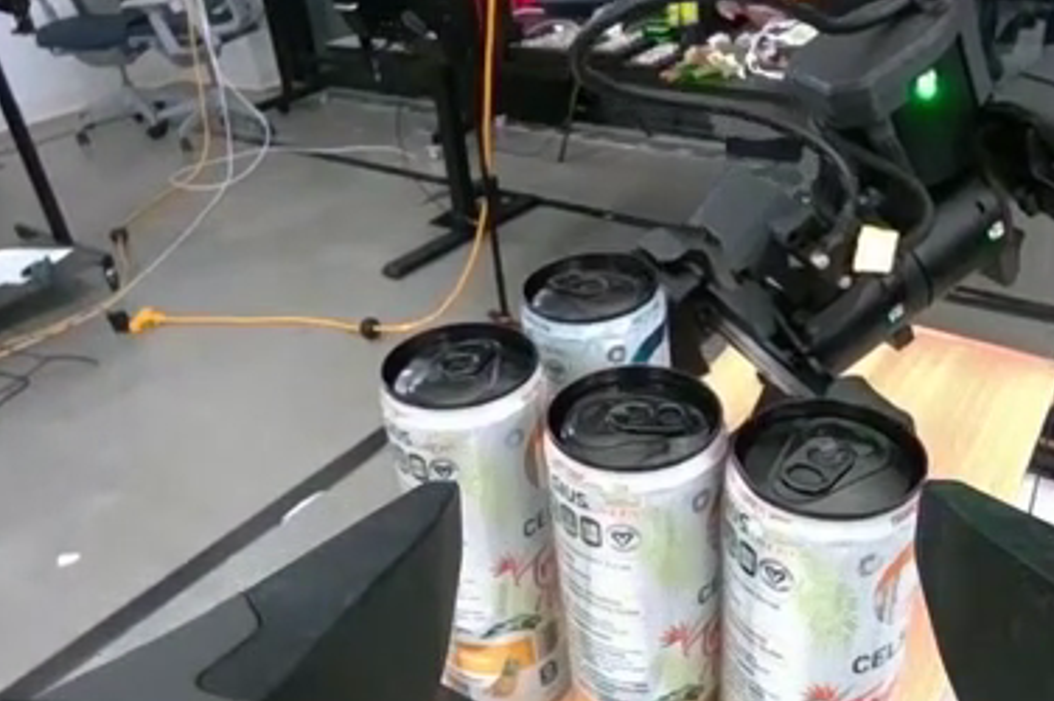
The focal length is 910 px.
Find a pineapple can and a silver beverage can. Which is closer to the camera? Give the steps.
Pineapple can: pixel (831, 464), depth ≈ 25.2 cm
Silver beverage can: pixel (595, 295), depth ≈ 35.5 cm
Compare the depths: 25.2 < 35.5
Answer: pineapple can
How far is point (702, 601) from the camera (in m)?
0.286
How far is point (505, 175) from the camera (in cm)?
370.3
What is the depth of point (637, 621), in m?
0.284
